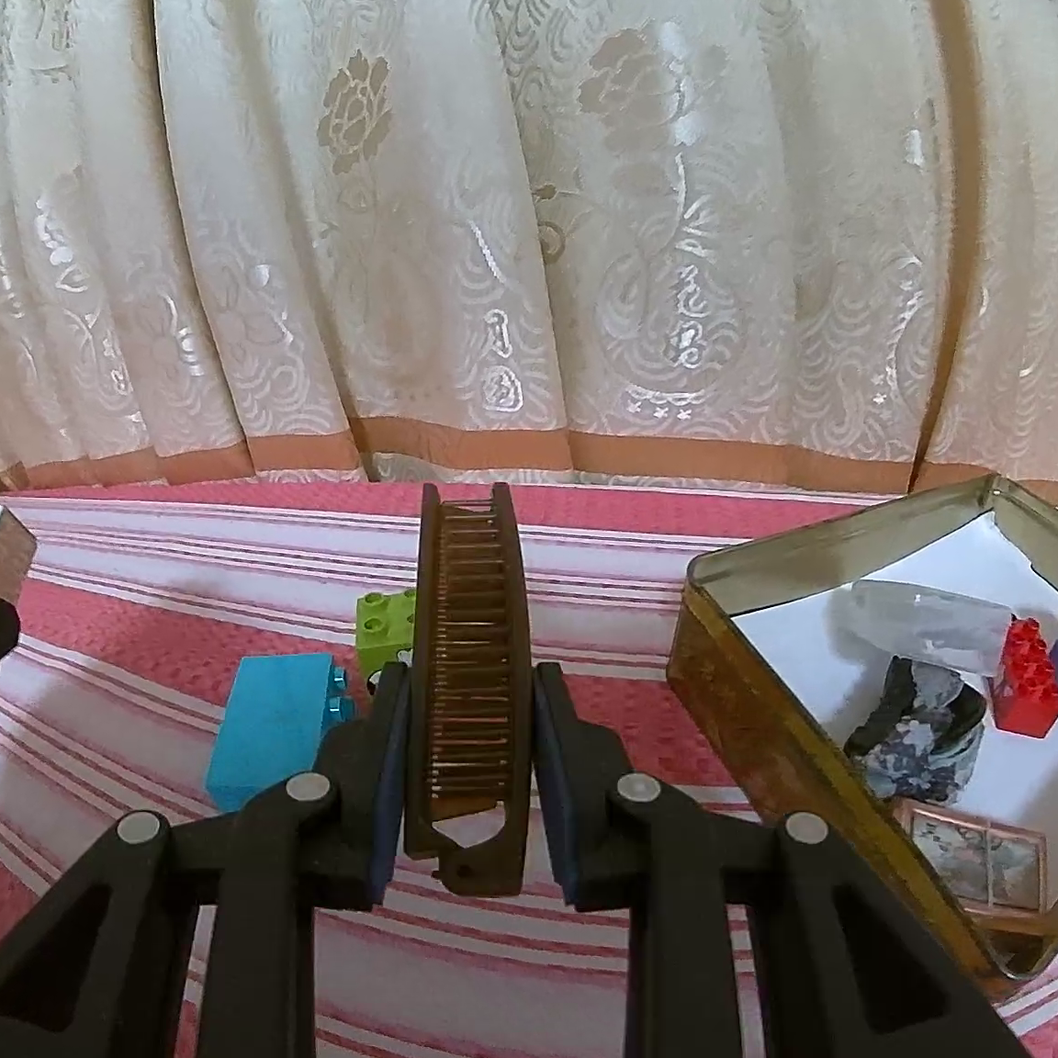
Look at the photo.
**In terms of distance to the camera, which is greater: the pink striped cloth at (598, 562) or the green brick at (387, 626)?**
the pink striped cloth

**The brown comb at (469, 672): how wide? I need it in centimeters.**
2.4 cm

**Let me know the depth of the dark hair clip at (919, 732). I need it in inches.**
5.0 in

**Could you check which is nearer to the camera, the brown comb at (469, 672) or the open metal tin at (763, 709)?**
the brown comb

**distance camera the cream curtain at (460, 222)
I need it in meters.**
0.293 m

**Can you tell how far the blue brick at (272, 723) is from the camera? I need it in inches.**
7.0 in

